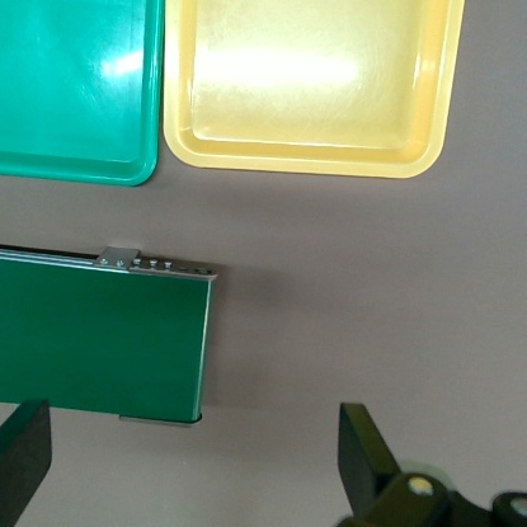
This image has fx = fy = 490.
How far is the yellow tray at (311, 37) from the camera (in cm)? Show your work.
True size ≈ 26.3 cm
Opposite edges: (166, 47), (455, 53)
Size in pixels = sqrt((455 - 166)^2 + (53 - 47)^2) = 289 px
Depth = focal length * true size / size in pixels = 490 * 26.3 / 289 = 44.6 cm
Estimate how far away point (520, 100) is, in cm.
47.8
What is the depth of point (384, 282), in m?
0.522
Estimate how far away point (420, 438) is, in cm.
56.5
